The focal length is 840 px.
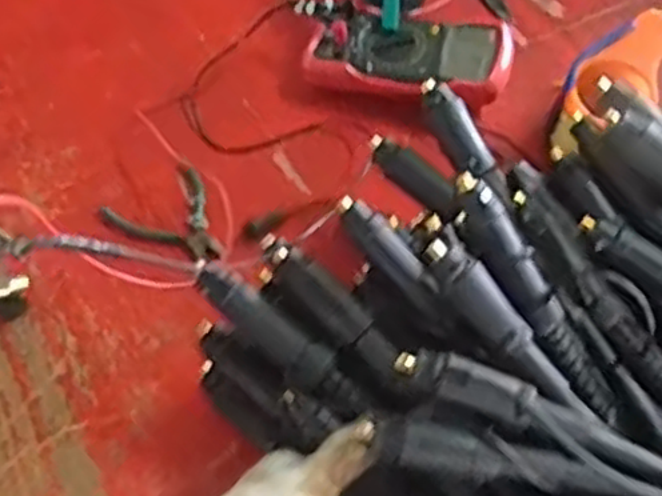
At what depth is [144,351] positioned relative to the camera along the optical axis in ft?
2.322

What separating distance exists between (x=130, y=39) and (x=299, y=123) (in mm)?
234

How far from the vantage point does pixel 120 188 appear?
800 millimetres

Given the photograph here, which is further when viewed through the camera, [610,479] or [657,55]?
[657,55]

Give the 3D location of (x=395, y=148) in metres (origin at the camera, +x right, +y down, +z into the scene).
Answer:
(0.051, -0.077, 0.661)

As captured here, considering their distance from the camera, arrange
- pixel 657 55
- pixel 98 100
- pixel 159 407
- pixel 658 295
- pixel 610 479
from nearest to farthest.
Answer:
pixel 610 479
pixel 658 295
pixel 159 407
pixel 657 55
pixel 98 100

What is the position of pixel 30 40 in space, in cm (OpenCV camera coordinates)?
(-32.3, -22.2, 92.5)

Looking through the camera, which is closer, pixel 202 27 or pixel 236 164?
pixel 236 164

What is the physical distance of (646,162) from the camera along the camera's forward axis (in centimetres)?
63.3

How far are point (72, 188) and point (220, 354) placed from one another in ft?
0.963

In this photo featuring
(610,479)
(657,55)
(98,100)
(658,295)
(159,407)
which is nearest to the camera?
(610,479)

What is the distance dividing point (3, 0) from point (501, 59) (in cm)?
54.9

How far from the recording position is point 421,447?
51.4 centimetres

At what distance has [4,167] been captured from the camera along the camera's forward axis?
824mm

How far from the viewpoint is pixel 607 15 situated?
935 millimetres

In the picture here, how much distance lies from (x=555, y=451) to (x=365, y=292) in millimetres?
201

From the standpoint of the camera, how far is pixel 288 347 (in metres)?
0.565

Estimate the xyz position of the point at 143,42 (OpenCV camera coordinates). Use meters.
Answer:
(-0.204, -0.224, 0.936)

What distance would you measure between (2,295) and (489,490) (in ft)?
1.381

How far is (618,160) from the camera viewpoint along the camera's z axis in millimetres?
641

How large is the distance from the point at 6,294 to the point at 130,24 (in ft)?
1.230

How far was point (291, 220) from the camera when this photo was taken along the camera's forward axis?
76.8 cm
